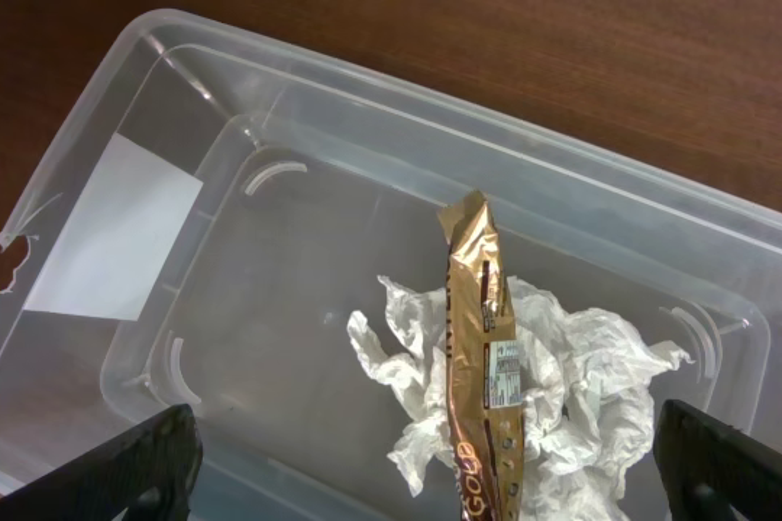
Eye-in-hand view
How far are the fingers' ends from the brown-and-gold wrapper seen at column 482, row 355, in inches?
4.6
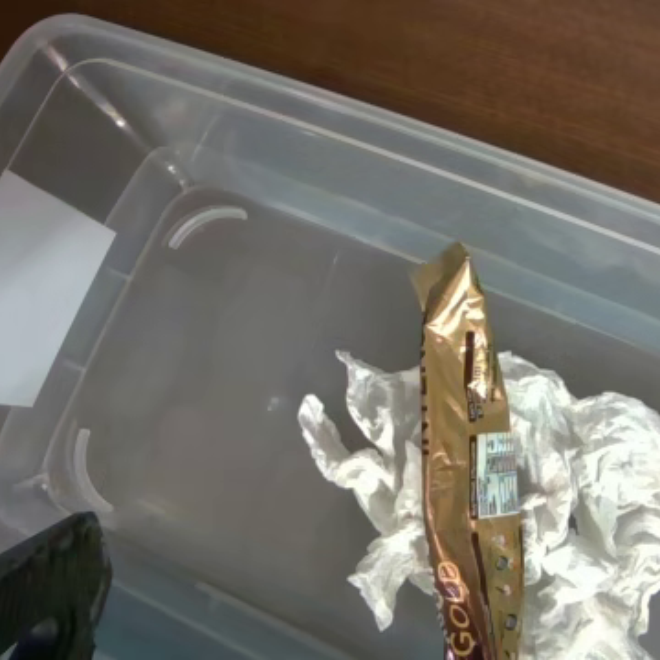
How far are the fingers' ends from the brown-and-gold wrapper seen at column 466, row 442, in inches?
4.7
